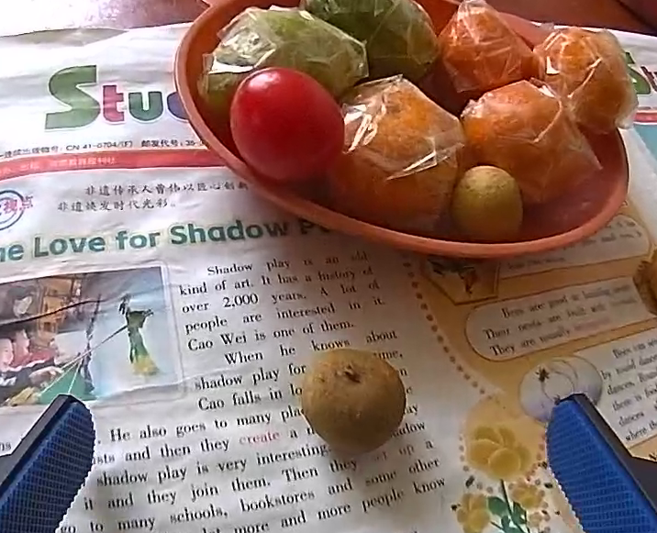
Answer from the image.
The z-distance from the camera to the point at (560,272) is 17.9 centimeters.
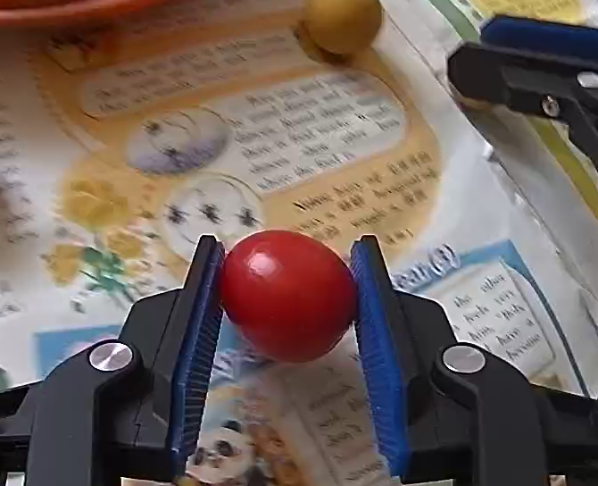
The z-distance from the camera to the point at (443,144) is 17.4 centimeters.
